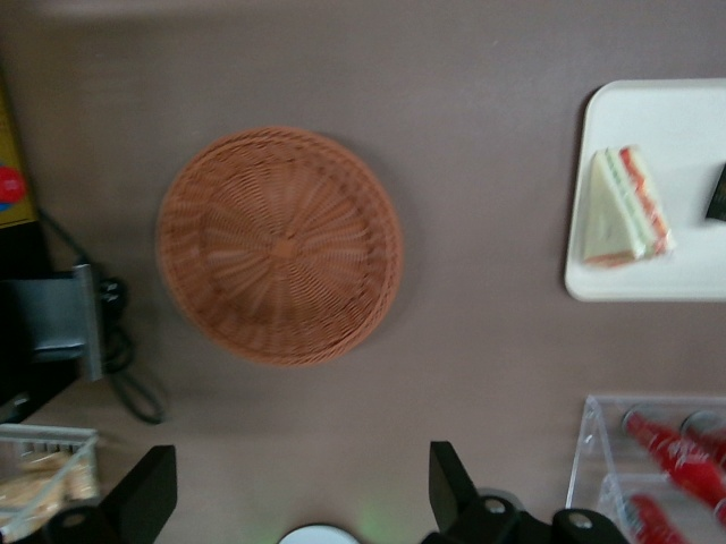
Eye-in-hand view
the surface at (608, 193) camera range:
0.518 m
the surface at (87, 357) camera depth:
0.549 m
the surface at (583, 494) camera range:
0.682 m
